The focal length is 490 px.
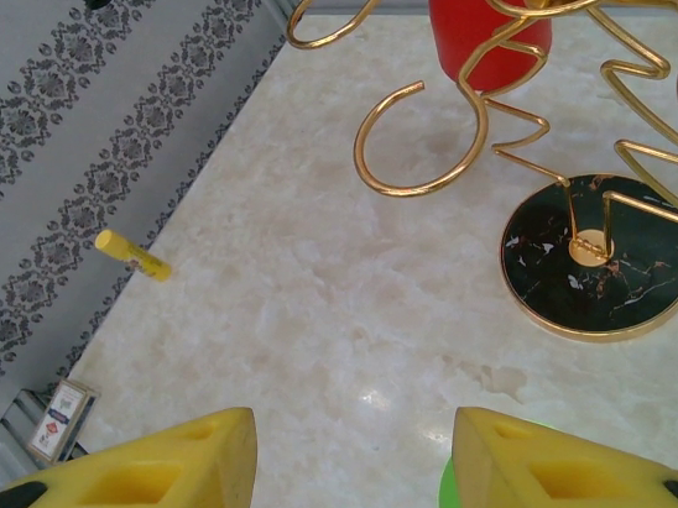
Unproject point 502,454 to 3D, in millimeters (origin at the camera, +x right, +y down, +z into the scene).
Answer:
(24, 29, 71)

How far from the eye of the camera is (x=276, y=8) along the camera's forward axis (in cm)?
83.3

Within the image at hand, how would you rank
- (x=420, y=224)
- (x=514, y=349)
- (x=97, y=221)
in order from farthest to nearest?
(x=97, y=221)
(x=420, y=224)
(x=514, y=349)

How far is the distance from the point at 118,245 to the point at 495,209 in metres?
0.437

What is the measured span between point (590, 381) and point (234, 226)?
0.451 meters

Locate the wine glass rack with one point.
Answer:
[599, 279]

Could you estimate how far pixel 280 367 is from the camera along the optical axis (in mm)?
518

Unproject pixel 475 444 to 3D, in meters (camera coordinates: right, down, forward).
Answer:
(0.022, 0.031, 0.079)

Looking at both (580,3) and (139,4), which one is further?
(139,4)

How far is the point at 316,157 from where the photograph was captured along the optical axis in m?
0.636

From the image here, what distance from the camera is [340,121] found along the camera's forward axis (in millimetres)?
647

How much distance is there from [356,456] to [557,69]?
0.460 metres

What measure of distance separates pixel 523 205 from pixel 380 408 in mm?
233

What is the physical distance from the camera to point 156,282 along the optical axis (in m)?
0.666

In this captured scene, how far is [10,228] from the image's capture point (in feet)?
2.039

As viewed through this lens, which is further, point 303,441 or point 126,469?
point 303,441

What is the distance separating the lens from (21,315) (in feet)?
2.171

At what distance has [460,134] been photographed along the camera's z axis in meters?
0.550
